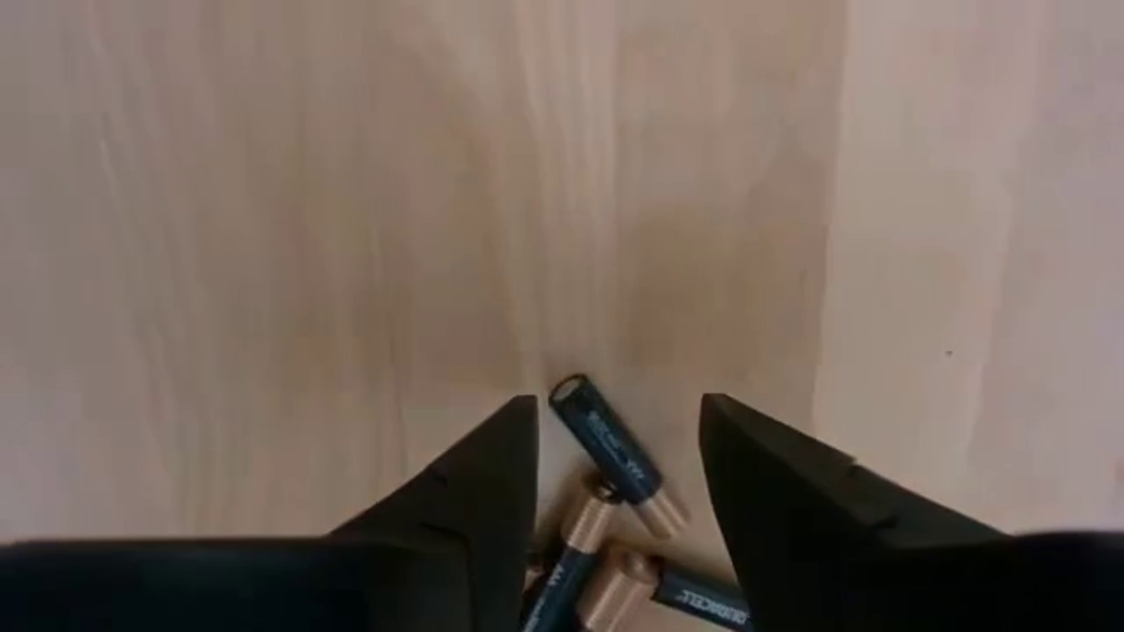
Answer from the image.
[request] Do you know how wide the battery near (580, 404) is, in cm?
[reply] It measures about 1.0 cm.
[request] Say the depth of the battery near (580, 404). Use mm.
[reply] Estimated at 118 mm.
